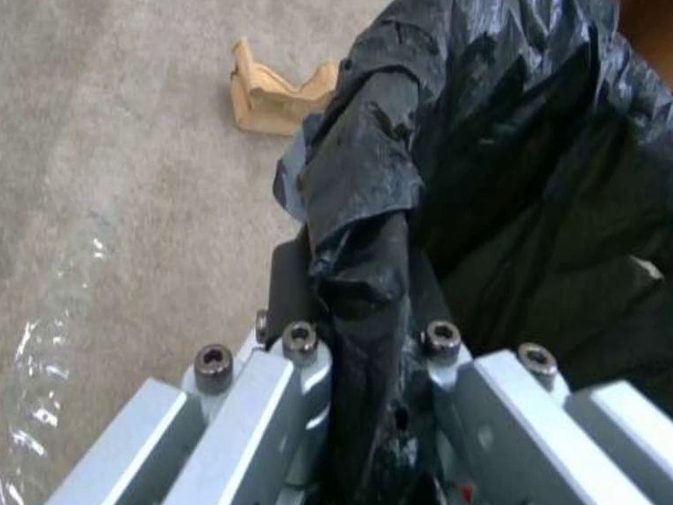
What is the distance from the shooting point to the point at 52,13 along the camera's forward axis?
563 mm

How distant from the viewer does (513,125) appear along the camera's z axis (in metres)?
0.17

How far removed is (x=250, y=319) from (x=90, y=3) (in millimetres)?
434

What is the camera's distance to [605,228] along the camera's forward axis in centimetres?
20.4

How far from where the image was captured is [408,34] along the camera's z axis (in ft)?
0.43

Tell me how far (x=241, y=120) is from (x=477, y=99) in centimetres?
50.5

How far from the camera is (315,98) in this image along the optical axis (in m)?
0.61

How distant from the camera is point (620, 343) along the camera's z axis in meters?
0.22

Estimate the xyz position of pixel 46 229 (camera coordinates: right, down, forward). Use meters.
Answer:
(-0.311, -0.018, 0.439)

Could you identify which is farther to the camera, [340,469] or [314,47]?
[314,47]

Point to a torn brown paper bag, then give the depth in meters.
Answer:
(278, 96), 0.583 meters

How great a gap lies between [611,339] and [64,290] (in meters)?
0.46

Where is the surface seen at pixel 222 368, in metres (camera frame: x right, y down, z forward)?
(-0.025, 0.019, 0.092)

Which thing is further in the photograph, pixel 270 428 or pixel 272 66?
pixel 272 66

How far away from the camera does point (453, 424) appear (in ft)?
0.31

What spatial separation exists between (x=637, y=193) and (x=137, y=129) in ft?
1.75

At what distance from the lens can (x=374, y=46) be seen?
0.13 meters

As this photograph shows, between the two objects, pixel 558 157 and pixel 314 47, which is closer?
pixel 558 157
